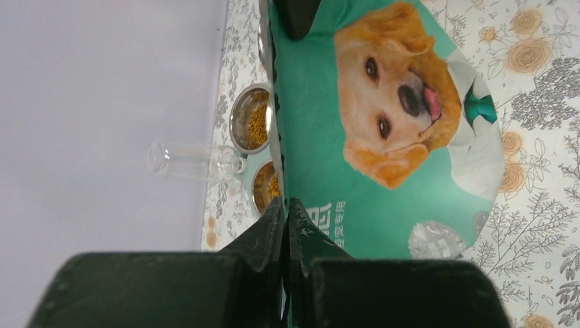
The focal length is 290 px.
From this vantage point, how far off is point 373,206? A rough figure will do. Reply in plain English. The distance between the lens and point 373,206 is 0.19 meters.
Let me know whether the teal bag seen at 356,137 is farther from the camera than 0.09 meters. Yes or no? yes
In this picture, how far from the camera is point 524,92? A rough figure will do. Reply in plain English. Relative to the camera, point 524,92 sits at a depth of 0.35 meters.
Estimate the camera's range to point 27,90. A rough figure will do. Reply in plain English. The range from the camera to point 27,90 is 0.47 meters.
For the log: distance between point 27,90 and the teal bag seen at 356,137? A rough figure will do. Reply in plain English. The distance separating point 27,90 and the teal bag seen at 356,137 is roughly 0.56 meters.
